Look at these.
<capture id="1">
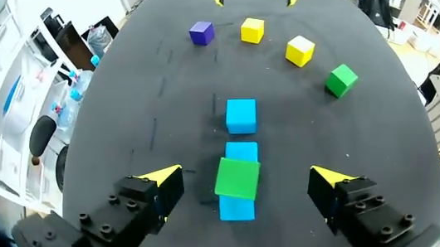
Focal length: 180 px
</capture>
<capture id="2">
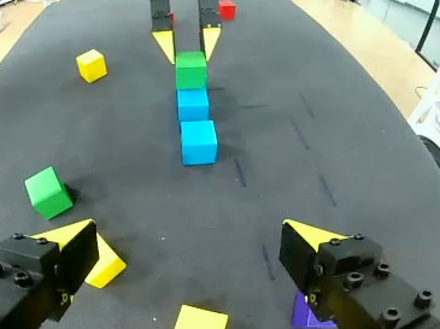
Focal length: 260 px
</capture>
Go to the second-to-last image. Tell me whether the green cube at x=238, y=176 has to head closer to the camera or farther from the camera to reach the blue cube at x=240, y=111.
Farther
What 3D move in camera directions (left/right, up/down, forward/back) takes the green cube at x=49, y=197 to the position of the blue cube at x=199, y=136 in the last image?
Right: 12.3 centimeters, then up: 5.0 centimeters, then forward: 4.6 centimeters
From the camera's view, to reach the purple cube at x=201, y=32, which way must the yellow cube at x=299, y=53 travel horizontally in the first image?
Left
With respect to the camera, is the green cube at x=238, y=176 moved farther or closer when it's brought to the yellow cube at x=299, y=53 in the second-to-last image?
Farther
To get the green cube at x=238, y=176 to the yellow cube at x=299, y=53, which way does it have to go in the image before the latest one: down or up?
Up
